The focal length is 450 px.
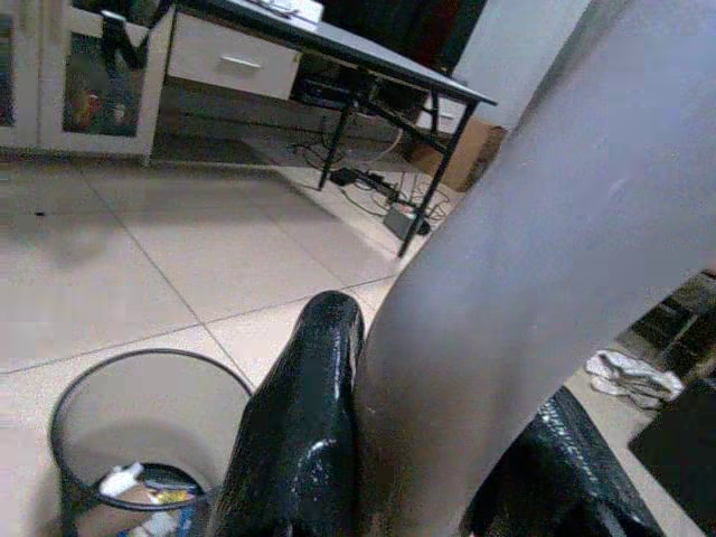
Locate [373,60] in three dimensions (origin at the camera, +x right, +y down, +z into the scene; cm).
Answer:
(3.7, -45.6, 101.0)

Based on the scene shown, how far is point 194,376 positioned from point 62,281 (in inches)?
21.27

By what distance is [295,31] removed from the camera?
87.4 cm

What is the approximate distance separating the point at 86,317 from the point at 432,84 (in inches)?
38.99

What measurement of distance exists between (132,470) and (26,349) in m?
0.325

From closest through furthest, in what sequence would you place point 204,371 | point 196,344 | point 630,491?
point 630,491, point 204,371, point 196,344

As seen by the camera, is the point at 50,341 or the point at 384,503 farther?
the point at 50,341

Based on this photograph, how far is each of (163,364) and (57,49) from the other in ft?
3.360

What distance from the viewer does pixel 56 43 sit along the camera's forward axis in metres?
1.167

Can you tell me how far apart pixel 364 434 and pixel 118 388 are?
65.7cm

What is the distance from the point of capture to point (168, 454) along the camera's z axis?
0.726 m

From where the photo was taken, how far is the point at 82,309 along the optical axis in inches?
36.78

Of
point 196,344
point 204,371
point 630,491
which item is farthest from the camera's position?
point 196,344

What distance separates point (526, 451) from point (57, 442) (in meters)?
0.590

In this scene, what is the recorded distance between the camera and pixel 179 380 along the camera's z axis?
2.120 ft

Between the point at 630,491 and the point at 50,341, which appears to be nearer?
the point at 630,491

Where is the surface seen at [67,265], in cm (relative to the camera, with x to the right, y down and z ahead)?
(-65.0, 0.1, 101.8)

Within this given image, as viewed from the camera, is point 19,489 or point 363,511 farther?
point 19,489

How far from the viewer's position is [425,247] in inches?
2.51

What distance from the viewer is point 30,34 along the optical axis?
112.6 cm

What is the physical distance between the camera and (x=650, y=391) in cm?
132.5

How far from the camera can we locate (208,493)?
2.110 feet

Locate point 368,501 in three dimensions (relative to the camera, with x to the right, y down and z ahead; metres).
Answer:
(0.002, 0.033, 0.063)
